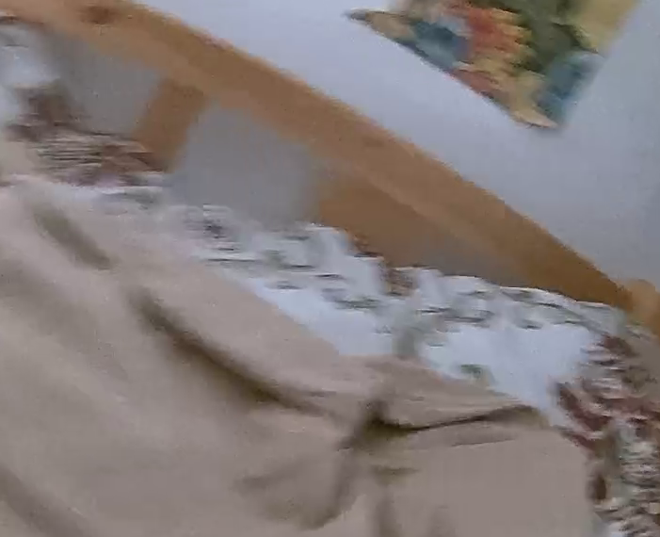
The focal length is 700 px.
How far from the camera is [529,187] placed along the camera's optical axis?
0.71 metres

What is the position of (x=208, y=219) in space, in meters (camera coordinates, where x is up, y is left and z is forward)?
(0.042, 0.102, 0.593)

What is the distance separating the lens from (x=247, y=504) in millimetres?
273

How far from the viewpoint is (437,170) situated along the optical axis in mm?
648

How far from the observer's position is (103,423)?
254 mm

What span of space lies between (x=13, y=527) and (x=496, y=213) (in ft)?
1.77

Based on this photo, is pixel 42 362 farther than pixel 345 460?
No

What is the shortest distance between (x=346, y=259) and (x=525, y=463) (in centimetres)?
25.0

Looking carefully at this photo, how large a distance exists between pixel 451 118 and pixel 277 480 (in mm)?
500

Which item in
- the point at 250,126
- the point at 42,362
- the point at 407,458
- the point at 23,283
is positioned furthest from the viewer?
the point at 250,126

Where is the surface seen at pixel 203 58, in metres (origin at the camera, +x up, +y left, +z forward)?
(0.198, 0.111, 0.628)

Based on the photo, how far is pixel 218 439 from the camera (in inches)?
11.60

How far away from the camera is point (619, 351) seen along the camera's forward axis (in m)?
0.52

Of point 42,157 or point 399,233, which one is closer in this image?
point 42,157

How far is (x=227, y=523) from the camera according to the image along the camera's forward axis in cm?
25.7

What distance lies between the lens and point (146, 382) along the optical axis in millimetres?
288

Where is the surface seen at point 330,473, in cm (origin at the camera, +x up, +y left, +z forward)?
(-9.1, -0.1, 30.5)

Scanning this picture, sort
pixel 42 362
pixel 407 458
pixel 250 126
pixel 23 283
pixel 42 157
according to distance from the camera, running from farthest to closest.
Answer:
pixel 250 126 > pixel 42 157 > pixel 407 458 > pixel 23 283 > pixel 42 362

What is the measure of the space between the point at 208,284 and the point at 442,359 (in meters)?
0.17

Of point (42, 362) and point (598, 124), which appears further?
point (598, 124)

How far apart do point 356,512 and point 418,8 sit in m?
0.54

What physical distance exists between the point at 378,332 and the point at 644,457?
207mm

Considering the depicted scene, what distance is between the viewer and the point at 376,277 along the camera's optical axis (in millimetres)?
559
